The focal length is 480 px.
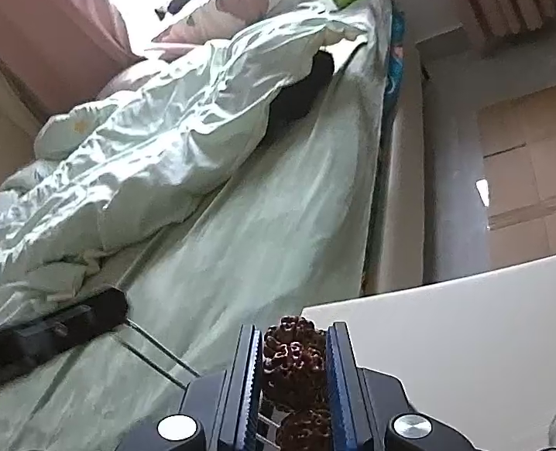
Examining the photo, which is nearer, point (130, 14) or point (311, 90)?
point (311, 90)

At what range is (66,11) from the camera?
5.860 feet

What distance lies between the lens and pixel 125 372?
580 millimetres

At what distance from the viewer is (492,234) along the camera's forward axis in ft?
3.25

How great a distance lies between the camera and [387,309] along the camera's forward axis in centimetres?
41.8

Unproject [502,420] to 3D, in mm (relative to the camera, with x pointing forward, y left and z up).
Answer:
(280, -153, -134)

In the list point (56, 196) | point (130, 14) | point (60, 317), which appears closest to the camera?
point (60, 317)

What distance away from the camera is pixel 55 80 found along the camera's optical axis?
2120mm

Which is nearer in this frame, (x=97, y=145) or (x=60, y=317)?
(x=60, y=317)

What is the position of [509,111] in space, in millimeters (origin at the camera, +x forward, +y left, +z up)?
(1246, -673, 331)

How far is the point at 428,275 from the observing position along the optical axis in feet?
3.36

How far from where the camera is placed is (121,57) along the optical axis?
6.200 feet

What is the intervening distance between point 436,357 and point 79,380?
0.51 m

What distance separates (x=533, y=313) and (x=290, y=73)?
0.65m

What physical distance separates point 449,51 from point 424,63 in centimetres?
11.6

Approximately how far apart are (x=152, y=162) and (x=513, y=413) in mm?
738

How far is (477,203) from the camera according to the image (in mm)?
1084

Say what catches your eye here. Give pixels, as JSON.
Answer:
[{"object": "brown seed-bead bracelet", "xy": [293, 364]}]
